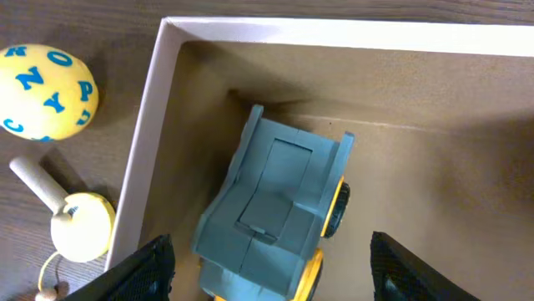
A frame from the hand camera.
In terms of horizontal position, does the ball seen at (48, 99) sit left of the gripper?
A. Yes
B. No
A
Could you work out how the ball seen at (48, 99) must move to reach the wooden handle seen at (36, 178), in terms of the camera's left/right, up/down and forward/back?
A. right: 0.036 meters, down: 0.055 meters, forward: 0.033 meters
B. left: 0.036 meters, up: 0.055 meters, forward: 0.033 meters
C. right: 0.036 meters, up: 0.055 meters, forward: 0.033 meters
D. left: 0.036 meters, down: 0.055 meters, forward: 0.033 meters
D
